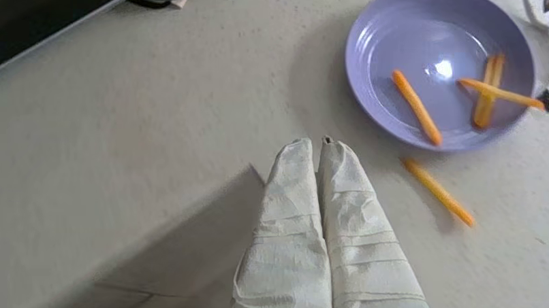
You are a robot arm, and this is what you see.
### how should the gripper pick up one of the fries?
pinch it gently around the middle so it doesn't get squashed or snap.

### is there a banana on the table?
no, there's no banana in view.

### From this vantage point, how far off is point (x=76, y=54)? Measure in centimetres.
49.5 centimeters

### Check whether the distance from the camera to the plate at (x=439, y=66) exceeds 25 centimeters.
yep

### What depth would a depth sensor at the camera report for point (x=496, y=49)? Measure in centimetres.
48.8 centimeters

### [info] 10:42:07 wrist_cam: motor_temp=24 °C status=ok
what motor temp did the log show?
the log showed a motor temp of 24 °c.

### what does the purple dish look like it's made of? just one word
plastic

